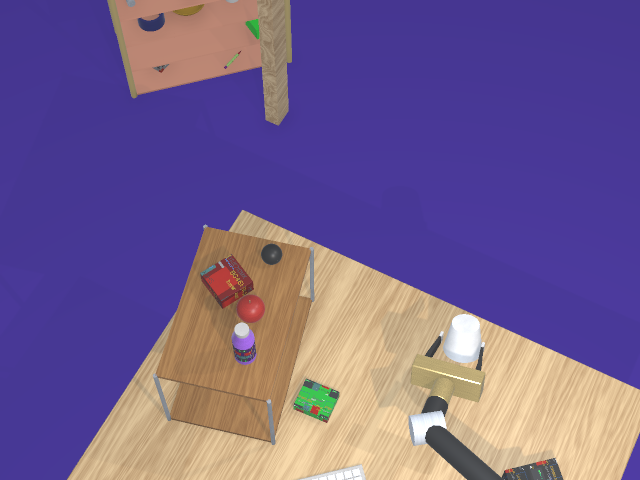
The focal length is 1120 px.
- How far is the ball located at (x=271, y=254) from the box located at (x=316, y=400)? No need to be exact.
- 0.4 m.
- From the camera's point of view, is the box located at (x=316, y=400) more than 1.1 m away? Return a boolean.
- True
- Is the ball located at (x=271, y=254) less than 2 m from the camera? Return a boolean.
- False
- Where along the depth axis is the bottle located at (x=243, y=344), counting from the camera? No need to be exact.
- 2.3 m.
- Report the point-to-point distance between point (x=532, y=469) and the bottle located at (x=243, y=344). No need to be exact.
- 0.7 m.
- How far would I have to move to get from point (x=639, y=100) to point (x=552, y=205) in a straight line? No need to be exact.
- 0.6 m.
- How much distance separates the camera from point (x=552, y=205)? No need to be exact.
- 3.8 m.
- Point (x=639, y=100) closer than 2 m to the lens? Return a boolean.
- False
